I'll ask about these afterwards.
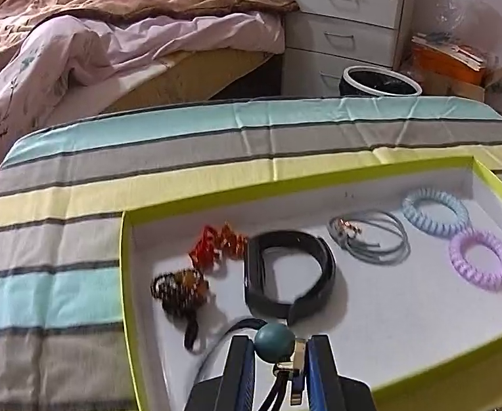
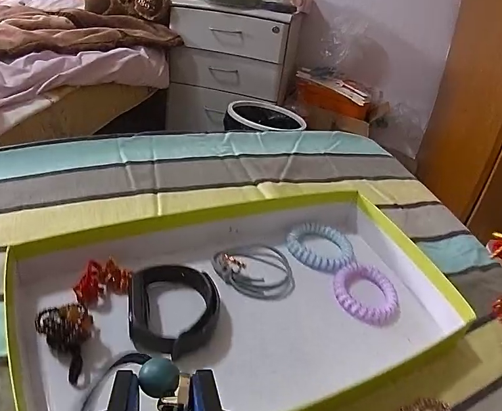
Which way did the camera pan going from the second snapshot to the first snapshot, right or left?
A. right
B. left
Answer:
B
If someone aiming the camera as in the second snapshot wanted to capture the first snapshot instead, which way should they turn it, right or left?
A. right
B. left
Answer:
B
